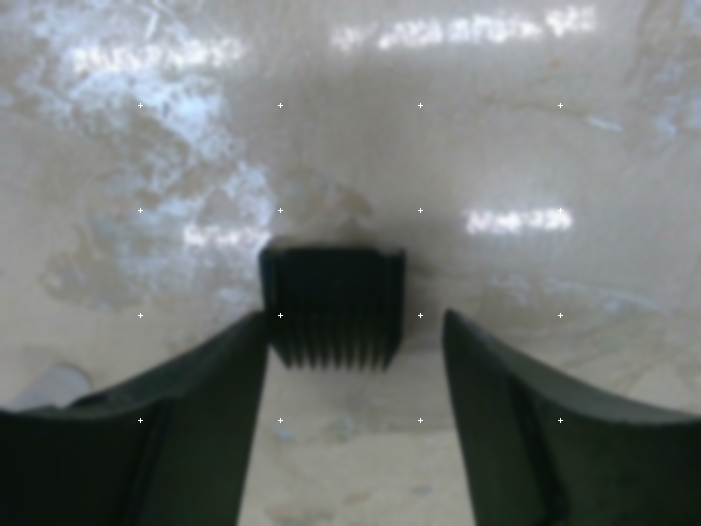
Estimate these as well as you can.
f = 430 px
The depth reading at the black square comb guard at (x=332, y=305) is 14.9 cm.
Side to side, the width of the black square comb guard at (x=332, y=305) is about 4.9 cm.
